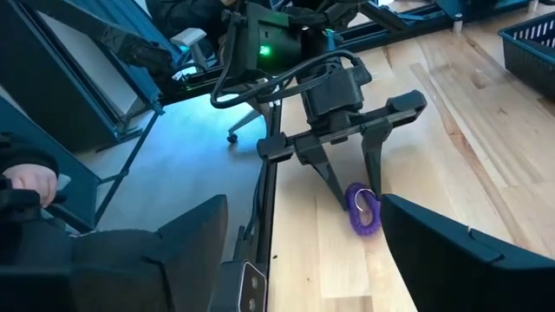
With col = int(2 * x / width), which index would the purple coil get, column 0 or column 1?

column 1

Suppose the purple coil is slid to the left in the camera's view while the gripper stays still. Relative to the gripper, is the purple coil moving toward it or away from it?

toward it

